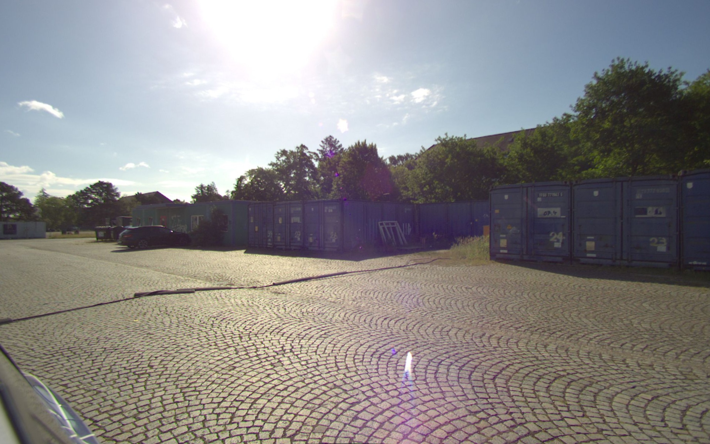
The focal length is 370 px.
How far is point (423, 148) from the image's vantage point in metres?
35.4

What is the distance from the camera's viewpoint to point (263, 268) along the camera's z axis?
13.0m

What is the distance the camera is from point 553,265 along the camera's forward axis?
11712 millimetres

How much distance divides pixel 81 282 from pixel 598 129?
115 ft

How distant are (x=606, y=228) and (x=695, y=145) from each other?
1958cm

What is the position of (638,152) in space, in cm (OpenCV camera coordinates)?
(1911, -435, 2440)

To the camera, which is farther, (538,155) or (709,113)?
(538,155)

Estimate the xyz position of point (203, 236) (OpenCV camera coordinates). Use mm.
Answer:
(-9506, 1019, 24018)

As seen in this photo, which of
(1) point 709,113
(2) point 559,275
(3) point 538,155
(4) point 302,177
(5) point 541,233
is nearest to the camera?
(2) point 559,275

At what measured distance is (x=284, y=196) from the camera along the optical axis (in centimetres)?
5712

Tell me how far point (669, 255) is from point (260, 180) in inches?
1985

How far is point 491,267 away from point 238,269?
8488 millimetres

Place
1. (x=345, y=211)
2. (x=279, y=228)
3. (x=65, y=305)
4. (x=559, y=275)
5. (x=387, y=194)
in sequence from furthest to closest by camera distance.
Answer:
(x=387, y=194), (x=279, y=228), (x=345, y=211), (x=559, y=275), (x=65, y=305)

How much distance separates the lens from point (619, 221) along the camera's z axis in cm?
1062

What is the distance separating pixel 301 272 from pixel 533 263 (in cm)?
763

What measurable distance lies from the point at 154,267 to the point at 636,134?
30.7 metres

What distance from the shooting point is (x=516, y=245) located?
12454 millimetres

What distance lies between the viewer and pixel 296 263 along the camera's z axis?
1386 centimetres

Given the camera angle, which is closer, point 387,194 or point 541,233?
point 541,233

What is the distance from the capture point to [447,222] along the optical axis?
21667mm

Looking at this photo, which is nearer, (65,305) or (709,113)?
(65,305)

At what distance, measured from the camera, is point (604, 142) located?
2655 centimetres

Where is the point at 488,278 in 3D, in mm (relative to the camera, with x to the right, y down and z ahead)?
(3570, 1447, 9470)
